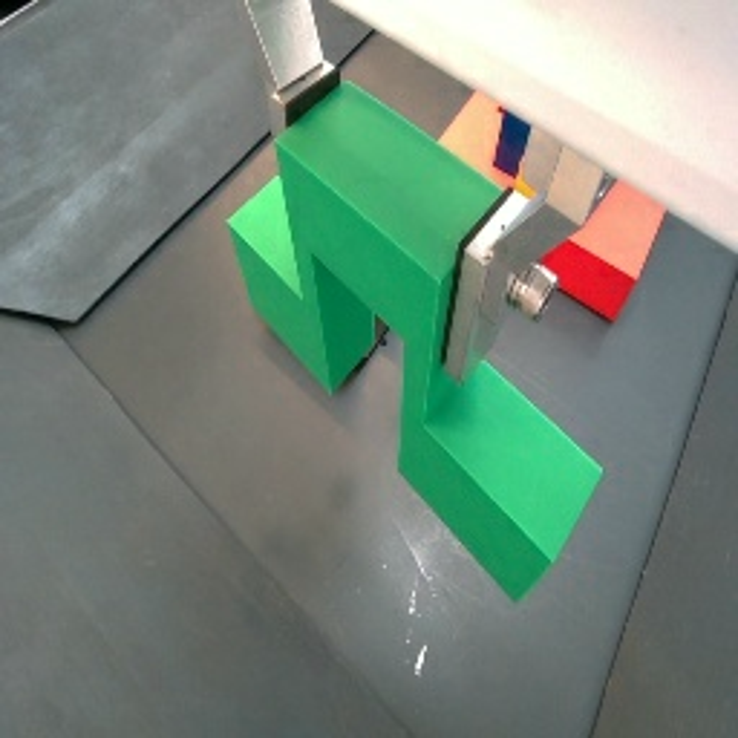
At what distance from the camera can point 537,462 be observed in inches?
5.68

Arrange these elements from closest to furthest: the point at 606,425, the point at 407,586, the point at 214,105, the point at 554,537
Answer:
the point at 554,537 < the point at 407,586 < the point at 606,425 < the point at 214,105

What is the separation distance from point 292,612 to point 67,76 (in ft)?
1.571

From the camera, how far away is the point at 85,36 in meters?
0.488

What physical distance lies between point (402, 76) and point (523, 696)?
0.597 m

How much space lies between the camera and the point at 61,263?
1.559 feet

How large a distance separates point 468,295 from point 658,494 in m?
0.375

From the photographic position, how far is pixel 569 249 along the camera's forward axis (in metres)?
0.447

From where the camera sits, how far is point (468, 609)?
0.357 m

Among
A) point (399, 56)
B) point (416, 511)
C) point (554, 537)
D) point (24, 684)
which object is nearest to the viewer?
point (554, 537)

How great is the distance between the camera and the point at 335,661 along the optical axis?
1.084ft

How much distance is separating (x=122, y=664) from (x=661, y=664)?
0.353 metres

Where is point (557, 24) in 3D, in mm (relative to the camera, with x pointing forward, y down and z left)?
(63, -37, -28)

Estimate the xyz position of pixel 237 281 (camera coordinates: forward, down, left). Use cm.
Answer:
(50.4, -7.4, 13.8)

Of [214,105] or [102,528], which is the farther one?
[214,105]

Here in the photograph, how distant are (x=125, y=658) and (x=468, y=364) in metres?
0.254

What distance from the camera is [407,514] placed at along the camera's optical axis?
0.390 meters

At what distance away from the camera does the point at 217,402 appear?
442mm

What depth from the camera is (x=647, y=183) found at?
0.209 feet

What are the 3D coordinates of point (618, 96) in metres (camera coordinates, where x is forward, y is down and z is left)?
(0.061, -0.028, -0.035)

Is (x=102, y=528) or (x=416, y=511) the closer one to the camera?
(x=102, y=528)

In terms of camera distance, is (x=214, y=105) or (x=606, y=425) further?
(x=214, y=105)

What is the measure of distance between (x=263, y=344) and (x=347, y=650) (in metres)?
0.237
